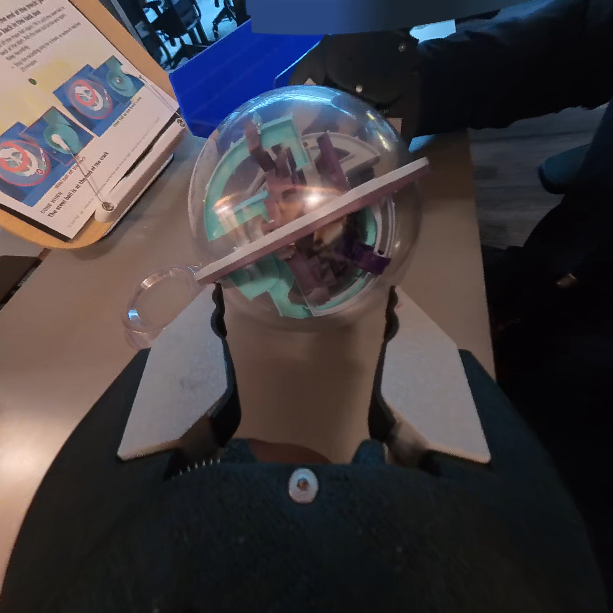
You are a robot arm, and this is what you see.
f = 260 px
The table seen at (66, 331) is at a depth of 303 mm.
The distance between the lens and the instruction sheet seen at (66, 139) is 315 mm.
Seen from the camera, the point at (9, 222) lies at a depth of 275 mm.
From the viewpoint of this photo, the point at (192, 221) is 143 mm away.
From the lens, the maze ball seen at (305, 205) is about 120 mm away.
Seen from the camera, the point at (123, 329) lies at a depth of 287 mm.
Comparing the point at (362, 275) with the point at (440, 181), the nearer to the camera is the point at (362, 275).
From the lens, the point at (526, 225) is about 1108 mm away.
